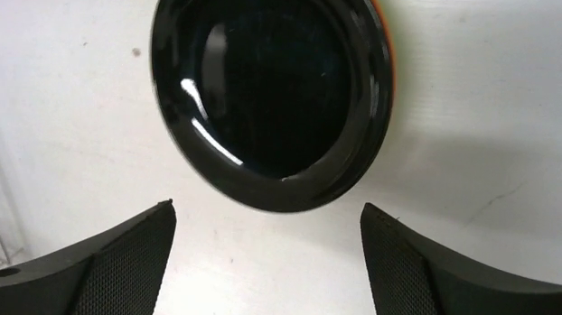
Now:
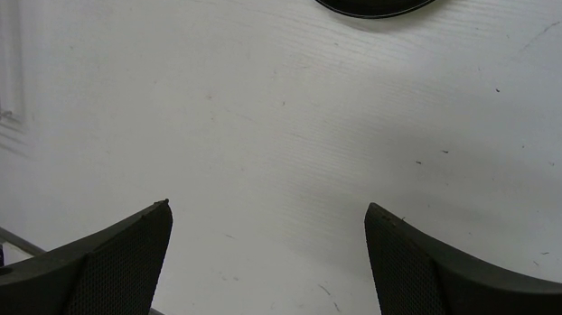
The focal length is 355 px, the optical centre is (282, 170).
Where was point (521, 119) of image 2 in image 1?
hidden
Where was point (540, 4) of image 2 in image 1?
[475, 177]
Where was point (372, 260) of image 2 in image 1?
on the gripper
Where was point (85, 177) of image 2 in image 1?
hidden
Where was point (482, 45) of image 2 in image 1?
[417, 217]
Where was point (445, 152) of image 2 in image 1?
out of view
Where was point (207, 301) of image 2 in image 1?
out of view
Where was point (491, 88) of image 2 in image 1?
hidden
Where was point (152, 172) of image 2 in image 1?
hidden
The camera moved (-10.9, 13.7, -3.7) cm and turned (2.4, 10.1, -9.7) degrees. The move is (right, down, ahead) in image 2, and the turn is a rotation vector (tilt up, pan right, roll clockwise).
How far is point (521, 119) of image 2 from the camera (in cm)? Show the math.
In image 1: hidden, so can't triangulate
Estimated depth ≈ 25.7 cm
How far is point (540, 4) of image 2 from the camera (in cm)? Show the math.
In image 1: (475, 177)
Lens distortion: small
Corrected for the turn = (475, 177) rotated by (-2.4, -10.1, 9.7) degrees = (396, 216)
Shift in y = 216 - 4 = 212 px
Pixels from centre = 216 - 170 = 46 px
Depth = (focal length · move down - pixels from centre · move ahead) / shift = (355 · 13.7 - 46 · (-3.7)) / 212 = (4863.5 - (-170.2)) / 212 = 5033.7 / 212 = 23.7 cm
